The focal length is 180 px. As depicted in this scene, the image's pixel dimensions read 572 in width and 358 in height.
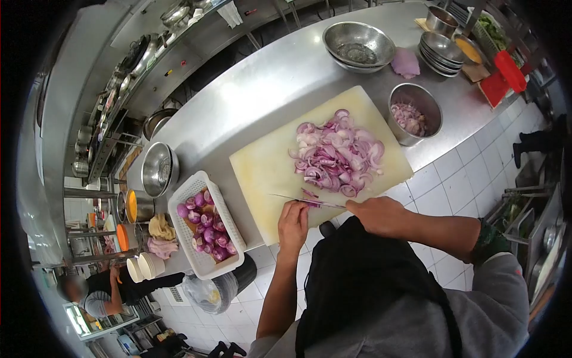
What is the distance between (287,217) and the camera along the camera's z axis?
429 millimetres

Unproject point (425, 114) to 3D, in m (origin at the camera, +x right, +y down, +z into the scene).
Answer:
(0.390, -0.205, 0.435)

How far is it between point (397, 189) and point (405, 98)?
98.9cm

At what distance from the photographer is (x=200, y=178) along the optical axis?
1.745 feet

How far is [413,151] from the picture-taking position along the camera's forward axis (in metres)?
0.463

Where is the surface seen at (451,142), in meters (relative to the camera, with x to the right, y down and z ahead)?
(0.503, -0.127, 0.431)

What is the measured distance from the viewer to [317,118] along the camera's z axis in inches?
19.76

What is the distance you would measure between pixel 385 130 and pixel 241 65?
623 millimetres

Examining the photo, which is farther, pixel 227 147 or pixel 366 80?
pixel 227 147

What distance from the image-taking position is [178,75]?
1.379 m

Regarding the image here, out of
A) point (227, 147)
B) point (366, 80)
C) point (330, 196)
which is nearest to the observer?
point (330, 196)

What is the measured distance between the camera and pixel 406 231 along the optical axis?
273 millimetres

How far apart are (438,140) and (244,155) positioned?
626mm

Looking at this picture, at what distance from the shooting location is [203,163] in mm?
647

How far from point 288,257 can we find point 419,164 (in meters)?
0.443

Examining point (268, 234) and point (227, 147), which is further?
point (227, 147)

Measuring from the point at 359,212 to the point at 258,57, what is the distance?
0.697m

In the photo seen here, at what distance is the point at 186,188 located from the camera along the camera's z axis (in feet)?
1.845

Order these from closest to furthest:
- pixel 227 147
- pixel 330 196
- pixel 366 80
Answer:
pixel 330 196, pixel 366 80, pixel 227 147

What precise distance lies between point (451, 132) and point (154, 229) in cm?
125.2

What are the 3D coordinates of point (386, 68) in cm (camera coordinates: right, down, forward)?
(31.0, -39.1, 49.3)

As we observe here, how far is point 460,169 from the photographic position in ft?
4.006
